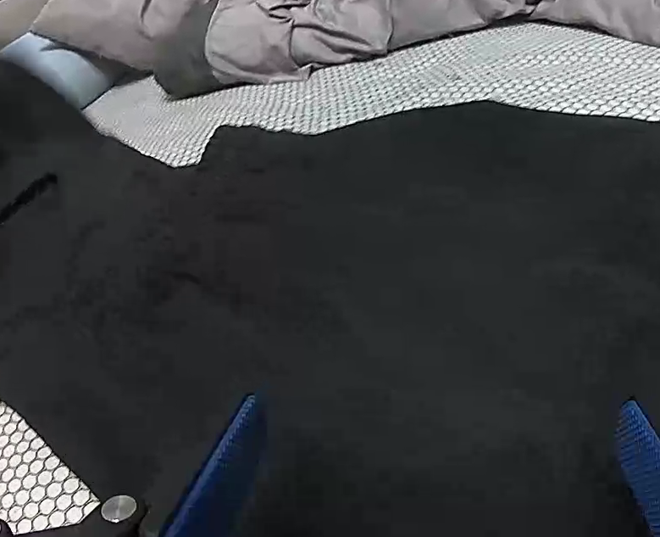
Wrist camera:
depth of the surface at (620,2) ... 40.6 cm.
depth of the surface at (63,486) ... 19.9 cm.
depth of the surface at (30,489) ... 20.1 cm.
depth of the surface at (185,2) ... 65.9 cm.
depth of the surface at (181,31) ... 60.8 cm.
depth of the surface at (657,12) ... 37.6 cm.
